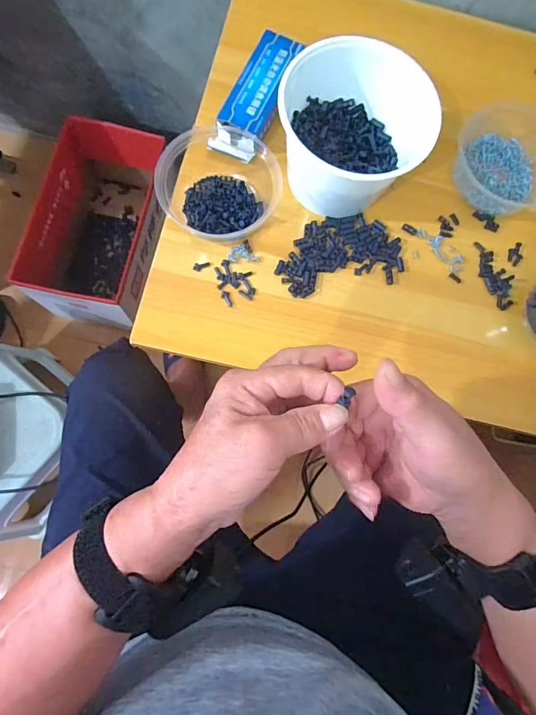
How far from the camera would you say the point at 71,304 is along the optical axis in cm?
85.6

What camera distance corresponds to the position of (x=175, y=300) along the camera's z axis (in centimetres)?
47.5

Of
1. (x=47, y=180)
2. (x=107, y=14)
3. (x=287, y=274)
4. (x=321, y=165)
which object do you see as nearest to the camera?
(x=321, y=165)

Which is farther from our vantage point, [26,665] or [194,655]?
[194,655]

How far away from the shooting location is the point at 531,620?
0.890ft

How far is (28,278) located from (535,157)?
2.865 feet

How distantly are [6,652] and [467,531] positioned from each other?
0.938ft

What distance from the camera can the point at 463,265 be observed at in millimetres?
505

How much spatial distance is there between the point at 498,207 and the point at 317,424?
1.427 ft

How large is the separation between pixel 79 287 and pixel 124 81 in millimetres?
451

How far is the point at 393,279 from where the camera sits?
49.4 cm

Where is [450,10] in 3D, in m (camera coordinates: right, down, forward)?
(0.266, -0.505, 0.591)

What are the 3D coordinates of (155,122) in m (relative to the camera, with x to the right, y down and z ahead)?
(-0.257, -0.534, 0.922)

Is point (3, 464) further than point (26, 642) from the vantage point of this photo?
Yes

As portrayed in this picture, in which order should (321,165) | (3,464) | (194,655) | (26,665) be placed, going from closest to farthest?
(26,665) → (194,655) → (321,165) → (3,464)

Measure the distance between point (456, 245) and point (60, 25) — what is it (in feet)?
2.74

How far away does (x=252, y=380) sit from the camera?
246 millimetres

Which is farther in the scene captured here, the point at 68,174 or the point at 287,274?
the point at 68,174

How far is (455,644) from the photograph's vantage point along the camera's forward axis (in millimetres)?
396

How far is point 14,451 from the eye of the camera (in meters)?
0.67

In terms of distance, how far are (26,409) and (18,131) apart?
0.86 meters

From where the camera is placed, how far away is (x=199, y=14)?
0.69 metres

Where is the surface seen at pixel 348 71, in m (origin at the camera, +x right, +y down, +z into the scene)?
(0.089, -0.317, 0.450)
